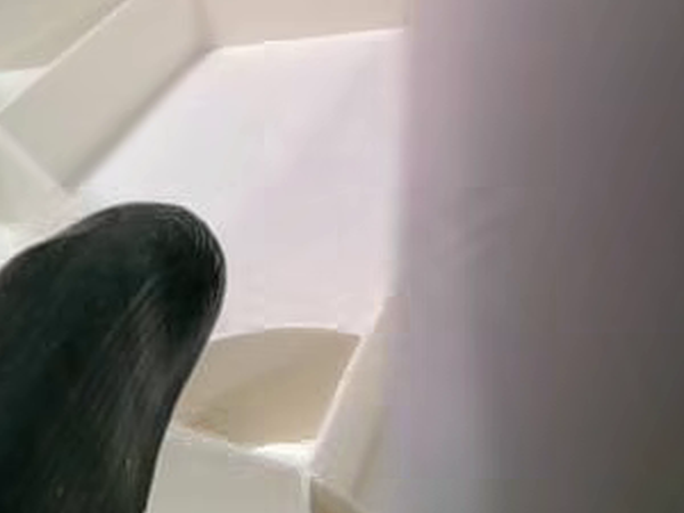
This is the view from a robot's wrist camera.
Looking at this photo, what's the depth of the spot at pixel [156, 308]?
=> 8.2cm
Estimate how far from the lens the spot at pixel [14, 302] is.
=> 8.7cm
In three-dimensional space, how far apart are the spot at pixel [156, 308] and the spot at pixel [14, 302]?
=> 1.5cm
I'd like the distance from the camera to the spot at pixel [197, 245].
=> 10.2cm
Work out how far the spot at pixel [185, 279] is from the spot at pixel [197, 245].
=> 0.7cm
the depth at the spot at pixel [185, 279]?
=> 9.6cm
